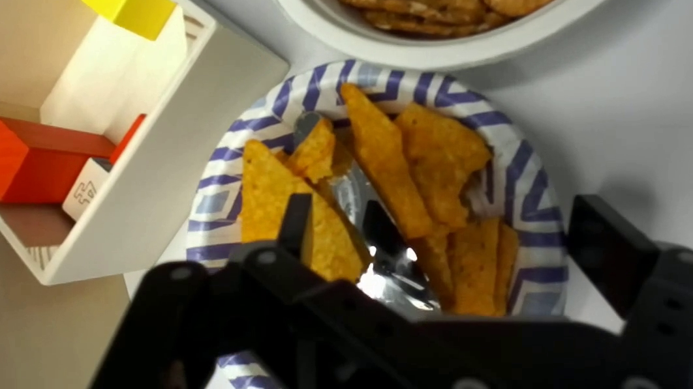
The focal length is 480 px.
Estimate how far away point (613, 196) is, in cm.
18.7
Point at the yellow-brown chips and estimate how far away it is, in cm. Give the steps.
Location: (439, 154)
Opposite edges: (433, 110), (471, 222)
Apparent size = sqrt((471 - 433)^2 + (222 - 110)^2) = 118 px
Physical size ≈ 4.2 cm
Depth = focal length * physical size / apparent size = 480 * 4.2 / 118 = 17.1 cm
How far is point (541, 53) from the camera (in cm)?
20.0
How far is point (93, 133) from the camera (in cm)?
28.0
